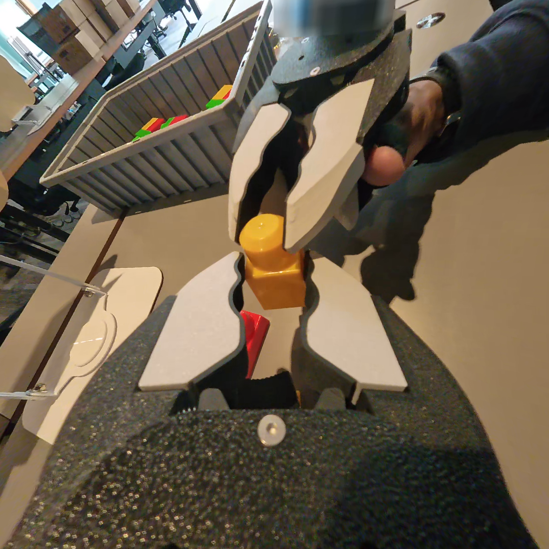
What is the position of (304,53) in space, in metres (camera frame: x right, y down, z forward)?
(0.019, -0.137, 0.143)

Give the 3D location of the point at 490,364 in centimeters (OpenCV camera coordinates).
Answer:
(14.3, 5.9, 15.2)

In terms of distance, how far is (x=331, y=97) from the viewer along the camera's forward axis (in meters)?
0.121

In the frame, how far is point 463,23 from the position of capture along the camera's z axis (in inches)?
11.97

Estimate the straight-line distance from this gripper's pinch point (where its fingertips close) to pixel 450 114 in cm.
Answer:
17.6

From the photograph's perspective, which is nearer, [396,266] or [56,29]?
[396,266]

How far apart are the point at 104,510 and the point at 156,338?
0.044 m

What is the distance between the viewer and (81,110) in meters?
1.514

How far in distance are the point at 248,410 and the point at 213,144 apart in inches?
13.06

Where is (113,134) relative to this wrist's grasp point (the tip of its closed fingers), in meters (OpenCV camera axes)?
(-0.363, -0.308, 0.367)

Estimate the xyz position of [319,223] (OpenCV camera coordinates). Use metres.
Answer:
(0.021, -0.023, 0.106)

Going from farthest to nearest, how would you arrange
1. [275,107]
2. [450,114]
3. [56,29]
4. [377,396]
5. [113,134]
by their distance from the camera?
[56,29] > [113,134] > [450,114] > [275,107] > [377,396]

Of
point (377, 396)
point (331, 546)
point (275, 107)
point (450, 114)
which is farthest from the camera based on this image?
point (450, 114)

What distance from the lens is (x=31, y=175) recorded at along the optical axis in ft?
4.198

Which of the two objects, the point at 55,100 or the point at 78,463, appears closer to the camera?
the point at 78,463

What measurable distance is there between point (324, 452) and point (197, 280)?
8.6 cm

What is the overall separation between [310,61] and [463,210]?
173 millimetres

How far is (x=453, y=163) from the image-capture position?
0.722 feet

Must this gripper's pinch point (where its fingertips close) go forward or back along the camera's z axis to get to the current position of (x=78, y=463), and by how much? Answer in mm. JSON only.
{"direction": "back", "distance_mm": 106}

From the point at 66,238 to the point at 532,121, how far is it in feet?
7.472

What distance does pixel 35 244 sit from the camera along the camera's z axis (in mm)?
2021

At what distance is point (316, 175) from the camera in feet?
0.340

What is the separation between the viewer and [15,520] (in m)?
0.243

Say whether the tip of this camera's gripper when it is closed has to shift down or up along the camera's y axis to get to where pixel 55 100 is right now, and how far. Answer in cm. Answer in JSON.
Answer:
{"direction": "up", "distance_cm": 115.7}

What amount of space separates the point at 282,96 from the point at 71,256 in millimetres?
522

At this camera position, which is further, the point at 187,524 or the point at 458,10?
the point at 458,10

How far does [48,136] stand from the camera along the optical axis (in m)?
1.414
